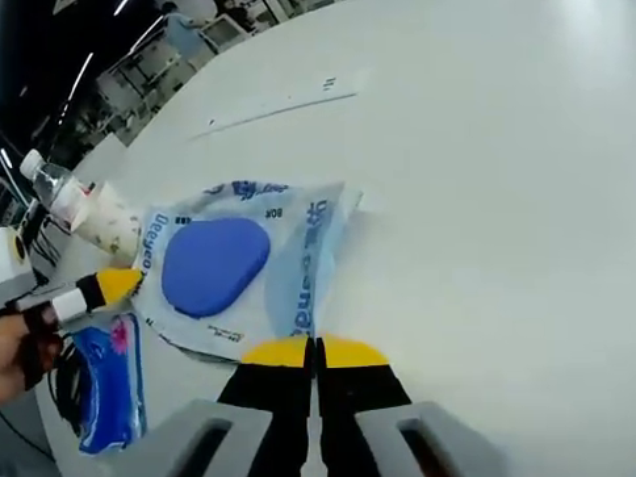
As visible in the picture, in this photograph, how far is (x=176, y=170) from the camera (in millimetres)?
334

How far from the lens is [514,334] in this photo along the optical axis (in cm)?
9.0

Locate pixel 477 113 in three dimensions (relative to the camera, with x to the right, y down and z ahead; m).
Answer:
(0.114, -0.085, 0.158)

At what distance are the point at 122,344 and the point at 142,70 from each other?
5665 millimetres

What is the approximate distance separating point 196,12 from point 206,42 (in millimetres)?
2243

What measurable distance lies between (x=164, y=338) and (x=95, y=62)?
5.948m

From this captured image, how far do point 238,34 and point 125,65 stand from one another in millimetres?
3423

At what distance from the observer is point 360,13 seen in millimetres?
406

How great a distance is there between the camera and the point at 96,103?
349.2cm

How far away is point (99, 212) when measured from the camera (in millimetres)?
195

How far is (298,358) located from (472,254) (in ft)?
0.296

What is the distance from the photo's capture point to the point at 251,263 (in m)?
0.161

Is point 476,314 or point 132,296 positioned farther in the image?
point 132,296

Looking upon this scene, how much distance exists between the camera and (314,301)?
0.434 ft

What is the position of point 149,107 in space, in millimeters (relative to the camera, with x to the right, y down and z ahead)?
(-2974, -2254, 3822)

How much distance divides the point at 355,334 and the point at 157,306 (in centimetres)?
15.3

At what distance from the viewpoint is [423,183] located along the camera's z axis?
15.1 cm

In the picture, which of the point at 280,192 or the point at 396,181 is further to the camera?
the point at 280,192

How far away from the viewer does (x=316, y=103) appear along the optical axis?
0.258 metres

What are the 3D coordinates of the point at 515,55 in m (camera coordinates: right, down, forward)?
(0.190, -0.165, 0.168)

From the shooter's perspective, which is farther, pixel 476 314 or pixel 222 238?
pixel 222 238

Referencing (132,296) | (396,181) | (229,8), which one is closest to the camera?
(396,181)

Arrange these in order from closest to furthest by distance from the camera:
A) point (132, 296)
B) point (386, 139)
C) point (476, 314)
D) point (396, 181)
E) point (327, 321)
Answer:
point (476, 314) → point (327, 321) → point (396, 181) → point (386, 139) → point (132, 296)
